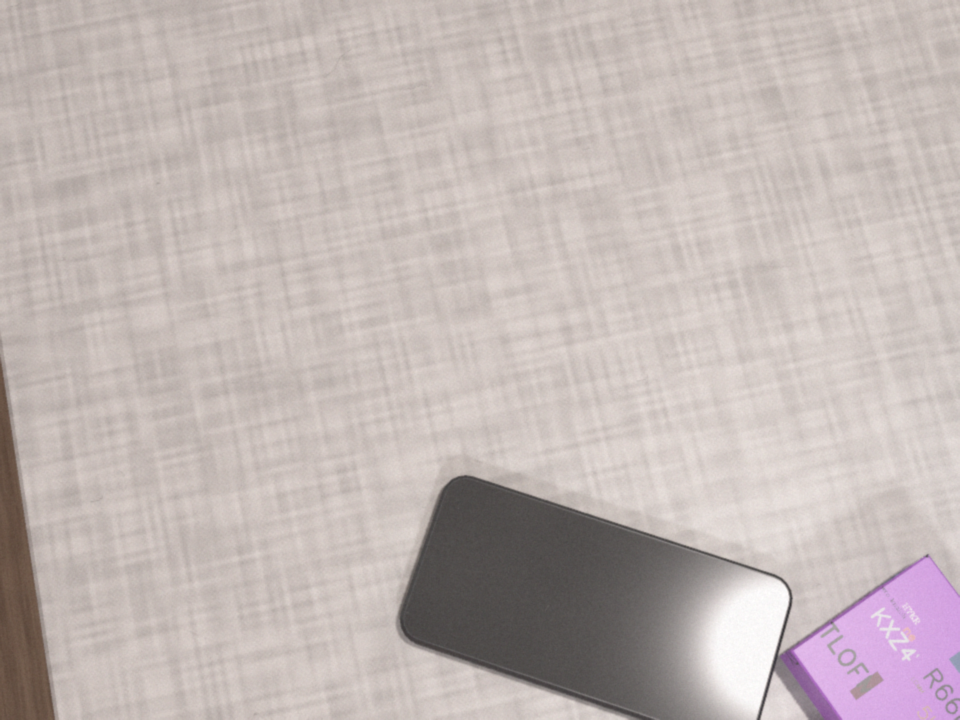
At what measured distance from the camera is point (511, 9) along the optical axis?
0.726 metres

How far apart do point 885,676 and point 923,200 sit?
213 mm

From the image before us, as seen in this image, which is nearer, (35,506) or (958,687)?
(958,687)

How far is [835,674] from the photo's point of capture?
61.9cm

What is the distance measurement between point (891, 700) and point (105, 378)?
0.348 m

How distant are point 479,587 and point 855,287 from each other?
0.209 metres

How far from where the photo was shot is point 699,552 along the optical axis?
0.650 m

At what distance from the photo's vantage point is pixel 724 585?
0.646 m

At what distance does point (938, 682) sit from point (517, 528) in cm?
17.5

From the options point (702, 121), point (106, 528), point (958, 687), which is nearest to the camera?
point (958, 687)

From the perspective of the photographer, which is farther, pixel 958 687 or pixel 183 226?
pixel 183 226

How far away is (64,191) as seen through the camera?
703 millimetres

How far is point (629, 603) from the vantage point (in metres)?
0.644

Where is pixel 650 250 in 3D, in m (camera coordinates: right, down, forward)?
(0.074, -0.048, 0.694)

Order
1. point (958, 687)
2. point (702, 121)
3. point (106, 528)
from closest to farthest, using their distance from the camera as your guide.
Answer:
point (958, 687), point (106, 528), point (702, 121)

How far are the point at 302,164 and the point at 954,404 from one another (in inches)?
11.82

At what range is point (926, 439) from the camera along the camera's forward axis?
670 millimetres

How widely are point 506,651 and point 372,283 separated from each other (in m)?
0.169

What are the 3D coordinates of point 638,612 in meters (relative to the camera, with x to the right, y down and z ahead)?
(0.064, 0.102, 0.643)

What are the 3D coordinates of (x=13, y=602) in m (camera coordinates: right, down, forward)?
(-0.448, 0.233, 1.530)

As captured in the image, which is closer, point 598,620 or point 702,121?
point 598,620

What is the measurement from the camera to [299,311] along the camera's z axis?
0.687 metres

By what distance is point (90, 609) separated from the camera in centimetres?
65.3
